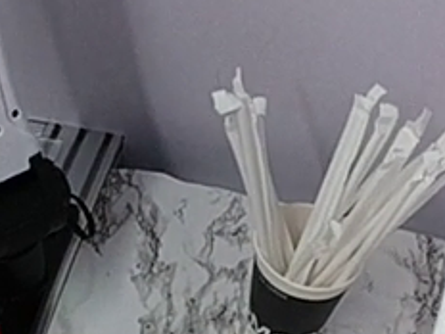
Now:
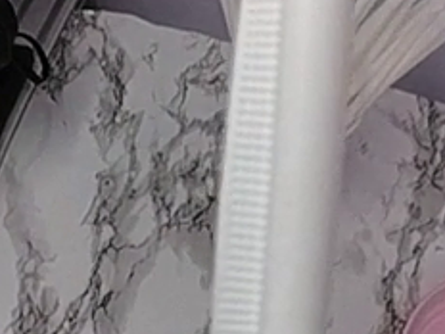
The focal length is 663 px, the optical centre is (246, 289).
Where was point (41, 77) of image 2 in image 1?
[86, 232]
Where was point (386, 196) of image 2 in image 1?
[391, 328]
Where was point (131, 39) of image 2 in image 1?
[163, 195]
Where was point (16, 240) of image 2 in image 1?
out of view
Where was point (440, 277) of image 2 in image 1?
out of view
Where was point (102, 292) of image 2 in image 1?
out of view
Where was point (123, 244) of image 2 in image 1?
out of view
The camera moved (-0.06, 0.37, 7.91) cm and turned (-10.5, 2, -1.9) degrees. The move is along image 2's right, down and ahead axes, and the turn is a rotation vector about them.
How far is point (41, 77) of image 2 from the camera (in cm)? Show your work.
Match in image 1: (86, 232)
Lens distortion: too large to triangulate
Estimated depth ~ 51.0 cm
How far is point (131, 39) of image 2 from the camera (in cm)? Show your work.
Match in image 1: (163, 195)
Lens distortion: too large to triangulate
Estimated depth ~ 55.5 cm
